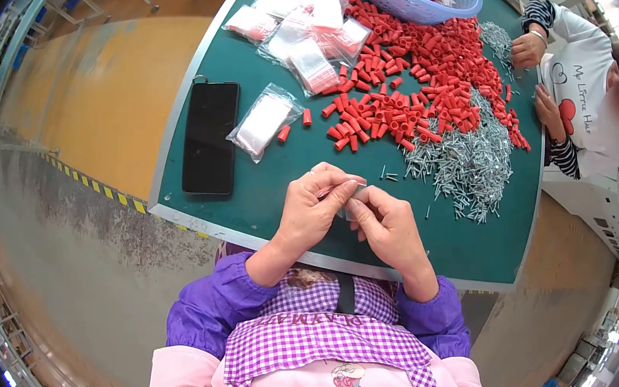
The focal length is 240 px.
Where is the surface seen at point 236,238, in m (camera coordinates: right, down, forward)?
(-0.104, 0.064, 0.322)

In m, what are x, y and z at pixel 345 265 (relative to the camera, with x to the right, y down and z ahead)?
(0.053, 0.109, 0.341)

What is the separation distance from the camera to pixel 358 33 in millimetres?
308

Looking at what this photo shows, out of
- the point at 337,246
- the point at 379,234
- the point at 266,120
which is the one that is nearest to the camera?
the point at 379,234

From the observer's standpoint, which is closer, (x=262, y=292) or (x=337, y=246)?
(x=262, y=292)

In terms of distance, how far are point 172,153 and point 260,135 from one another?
14.2 centimetres

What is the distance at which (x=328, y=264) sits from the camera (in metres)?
0.34

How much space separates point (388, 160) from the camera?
1.102 ft

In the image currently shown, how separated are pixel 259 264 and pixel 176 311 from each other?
14.1 centimetres

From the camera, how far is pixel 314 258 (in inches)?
13.35

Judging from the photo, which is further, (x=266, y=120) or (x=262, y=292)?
(x=266, y=120)

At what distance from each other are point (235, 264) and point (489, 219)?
1.461ft

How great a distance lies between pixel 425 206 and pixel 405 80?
209mm

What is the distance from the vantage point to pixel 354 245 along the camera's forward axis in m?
0.34

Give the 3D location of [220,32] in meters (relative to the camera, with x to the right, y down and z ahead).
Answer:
(-0.150, -0.264, 0.302)

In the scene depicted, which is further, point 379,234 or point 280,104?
point 280,104

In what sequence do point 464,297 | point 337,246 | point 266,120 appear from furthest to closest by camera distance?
1. point 464,297
2. point 337,246
3. point 266,120

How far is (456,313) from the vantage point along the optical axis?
0.864 ft

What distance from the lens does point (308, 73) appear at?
304mm

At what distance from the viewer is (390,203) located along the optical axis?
0.25 metres

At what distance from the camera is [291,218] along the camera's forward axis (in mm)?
254

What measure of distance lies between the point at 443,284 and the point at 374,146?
0.738ft

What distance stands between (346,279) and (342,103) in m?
0.25
